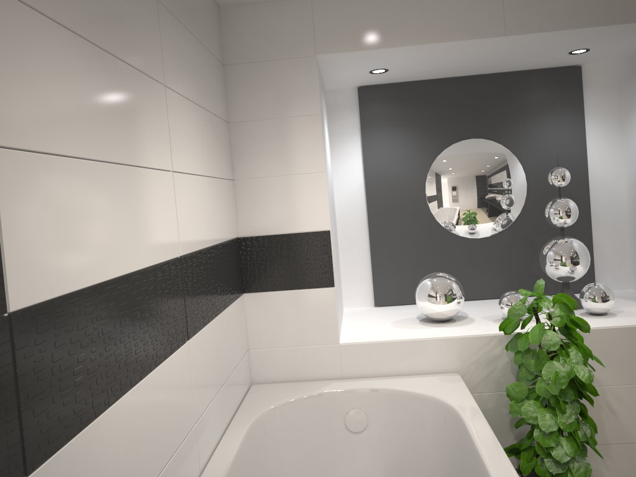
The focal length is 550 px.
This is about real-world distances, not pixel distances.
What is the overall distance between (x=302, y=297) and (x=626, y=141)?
7.22ft

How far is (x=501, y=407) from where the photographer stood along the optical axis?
2.65 meters

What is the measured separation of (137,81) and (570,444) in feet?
6.98

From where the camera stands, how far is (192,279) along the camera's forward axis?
1.91 meters

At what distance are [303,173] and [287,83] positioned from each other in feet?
1.44

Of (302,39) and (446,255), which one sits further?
(446,255)

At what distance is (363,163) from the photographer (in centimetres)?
346

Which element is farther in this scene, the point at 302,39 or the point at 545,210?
the point at 545,210

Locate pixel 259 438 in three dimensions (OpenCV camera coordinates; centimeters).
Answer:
(-24, 90, 228)

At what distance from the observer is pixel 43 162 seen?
1055 mm

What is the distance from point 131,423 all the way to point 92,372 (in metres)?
0.24

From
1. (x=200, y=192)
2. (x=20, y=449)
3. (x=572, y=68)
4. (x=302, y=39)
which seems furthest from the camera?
(x=572, y=68)

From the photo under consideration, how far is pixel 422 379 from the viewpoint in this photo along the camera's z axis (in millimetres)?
2579

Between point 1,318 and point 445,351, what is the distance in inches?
84.2

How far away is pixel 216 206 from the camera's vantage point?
2.32 meters

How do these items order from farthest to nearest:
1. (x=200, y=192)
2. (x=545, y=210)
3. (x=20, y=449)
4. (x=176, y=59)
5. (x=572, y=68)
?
(x=572, y=68) → (x=545, y=210) → (x=200, y=192) → (x=176, y=59) → (x=20, y=449)

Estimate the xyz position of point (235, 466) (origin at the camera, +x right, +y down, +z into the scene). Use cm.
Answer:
(-29, 86, 193)

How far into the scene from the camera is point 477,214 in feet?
11.1

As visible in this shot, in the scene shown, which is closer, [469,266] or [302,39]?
[302,39]

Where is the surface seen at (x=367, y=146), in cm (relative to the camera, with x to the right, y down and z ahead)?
(31, -47, 345)

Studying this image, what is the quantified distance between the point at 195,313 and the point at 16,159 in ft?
3.46

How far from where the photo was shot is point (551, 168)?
3.38 m

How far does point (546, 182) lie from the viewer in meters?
3.38
